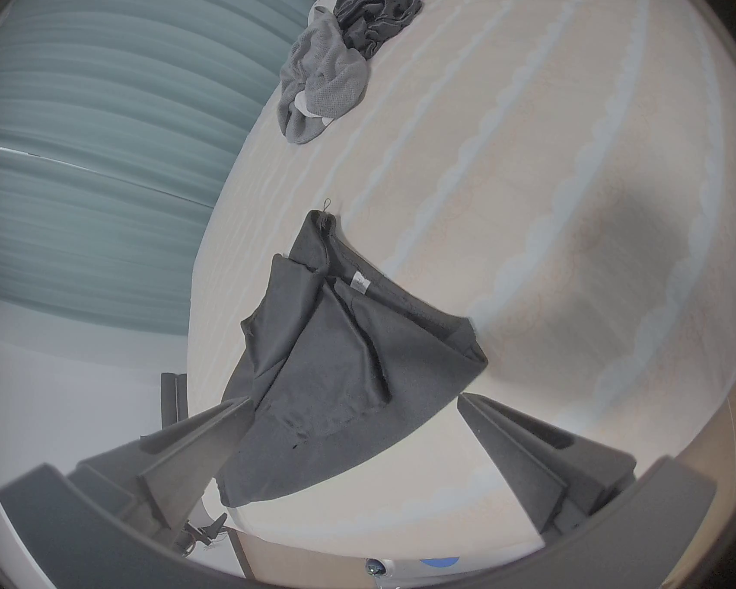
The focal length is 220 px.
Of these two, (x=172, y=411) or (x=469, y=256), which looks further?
(x=172, y=411)

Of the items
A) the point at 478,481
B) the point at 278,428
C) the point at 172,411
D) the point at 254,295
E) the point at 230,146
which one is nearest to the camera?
the point at 478,481

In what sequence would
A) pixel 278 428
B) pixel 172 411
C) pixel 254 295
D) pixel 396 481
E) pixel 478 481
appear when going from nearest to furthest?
1. pixel 478 481
2. pixel 396 481
3. pixel 278 428
4. pixel 254 295
5. pixel 172 411

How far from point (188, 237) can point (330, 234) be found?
5.964ft

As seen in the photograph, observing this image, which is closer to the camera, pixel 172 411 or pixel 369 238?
pixel 369 238

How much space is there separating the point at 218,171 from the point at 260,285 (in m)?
1.42

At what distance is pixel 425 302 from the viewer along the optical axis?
148mm

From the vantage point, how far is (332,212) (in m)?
0.23

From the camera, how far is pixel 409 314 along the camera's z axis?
15.3cm

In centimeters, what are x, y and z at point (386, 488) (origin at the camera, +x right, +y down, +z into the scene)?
(1.6, 14.4, 13.7)

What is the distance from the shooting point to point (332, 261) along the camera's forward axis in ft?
0.67

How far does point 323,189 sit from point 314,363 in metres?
0.20

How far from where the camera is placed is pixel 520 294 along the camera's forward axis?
0.361ft

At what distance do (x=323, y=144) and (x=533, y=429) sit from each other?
36.0cm

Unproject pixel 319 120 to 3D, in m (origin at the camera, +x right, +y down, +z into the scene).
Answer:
(-0.070, -0.268, 0.286)

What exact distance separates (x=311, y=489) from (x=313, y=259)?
24.3 centimetres

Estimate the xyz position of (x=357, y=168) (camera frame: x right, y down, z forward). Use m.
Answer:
(-0.010, -0.135, 0.220)

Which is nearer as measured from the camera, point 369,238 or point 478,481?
point 478,481

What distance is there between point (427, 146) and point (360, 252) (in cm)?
10.8

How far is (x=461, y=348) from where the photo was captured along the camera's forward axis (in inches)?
4.89

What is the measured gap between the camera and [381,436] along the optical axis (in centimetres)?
13.6

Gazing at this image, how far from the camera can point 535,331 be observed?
0.10m

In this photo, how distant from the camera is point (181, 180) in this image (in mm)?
1084
